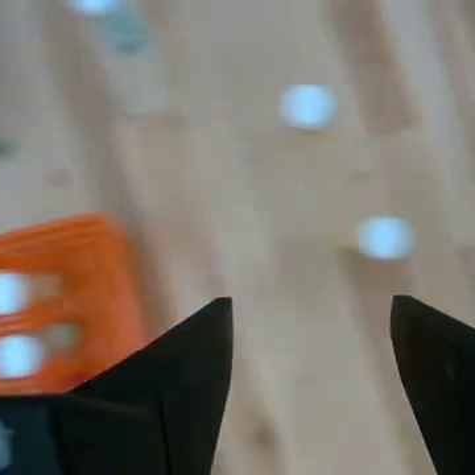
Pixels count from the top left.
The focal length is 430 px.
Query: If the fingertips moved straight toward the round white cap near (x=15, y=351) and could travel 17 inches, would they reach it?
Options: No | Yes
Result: Yes
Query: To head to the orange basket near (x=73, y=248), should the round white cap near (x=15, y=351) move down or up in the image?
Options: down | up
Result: up
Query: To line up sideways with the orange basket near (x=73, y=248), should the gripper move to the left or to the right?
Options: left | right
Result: left
